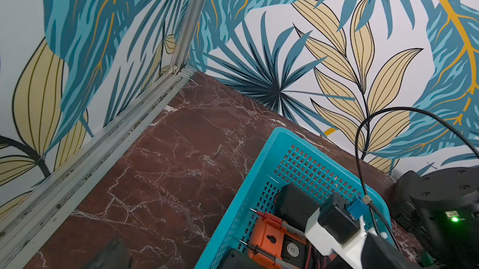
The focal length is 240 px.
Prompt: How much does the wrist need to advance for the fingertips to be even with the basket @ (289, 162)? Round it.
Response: 36 cm.

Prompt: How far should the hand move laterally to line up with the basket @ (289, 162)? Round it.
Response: Right: 9 cm.

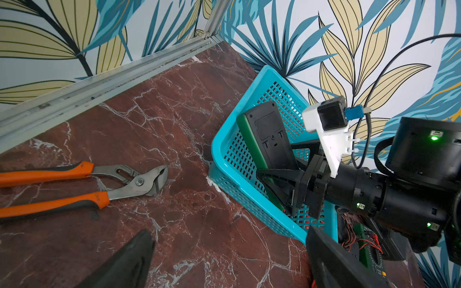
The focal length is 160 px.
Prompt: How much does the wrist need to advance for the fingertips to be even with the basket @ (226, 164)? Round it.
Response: 13 cm.

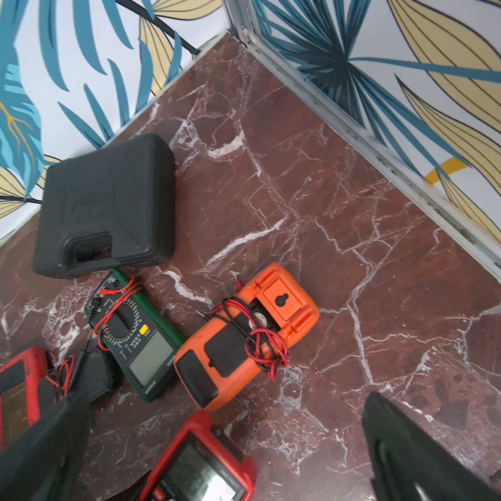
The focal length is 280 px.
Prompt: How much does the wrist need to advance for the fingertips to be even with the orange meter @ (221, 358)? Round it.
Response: 17 cm.

